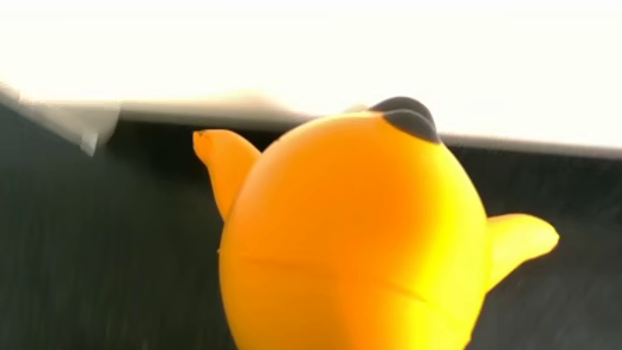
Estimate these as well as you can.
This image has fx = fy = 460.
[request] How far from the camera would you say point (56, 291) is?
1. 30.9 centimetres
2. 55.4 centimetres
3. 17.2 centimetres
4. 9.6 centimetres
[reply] 1.
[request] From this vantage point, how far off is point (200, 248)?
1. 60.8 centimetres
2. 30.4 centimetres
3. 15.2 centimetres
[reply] 2.
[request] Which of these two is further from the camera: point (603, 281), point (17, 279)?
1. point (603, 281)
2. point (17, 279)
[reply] 2.
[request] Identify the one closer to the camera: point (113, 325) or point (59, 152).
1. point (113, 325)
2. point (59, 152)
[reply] 1.
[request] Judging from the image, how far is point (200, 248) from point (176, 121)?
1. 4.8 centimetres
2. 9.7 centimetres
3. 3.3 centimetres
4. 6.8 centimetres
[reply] 2.
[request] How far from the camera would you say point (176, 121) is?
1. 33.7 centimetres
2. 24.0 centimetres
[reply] 1.
